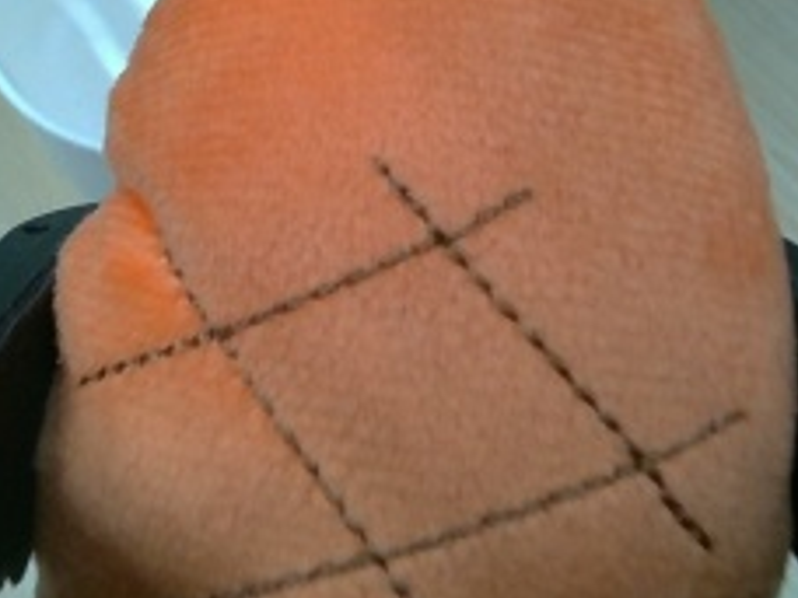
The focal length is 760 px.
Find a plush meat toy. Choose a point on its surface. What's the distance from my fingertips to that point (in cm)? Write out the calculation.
Where the fingertips would meet: at (370, 236), depth ≈ 11.2 cm
Plush meat toy: at (428, 393), depth ≈ 5.9 cm
Forward = object depth - fingertip depth = 5.9 - 11.2 = -5.3 cm
Right of the fingertips ≈ 0.0 cm
Down from the fingertips ≈ 0.9 cm
Total distance = √(forward² + right² + down²) = √((-5.3)² + 0.0² + 0.9²) = 5.4 cm
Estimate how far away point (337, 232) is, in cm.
6.0
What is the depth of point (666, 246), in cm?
6.0
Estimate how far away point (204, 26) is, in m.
0.07
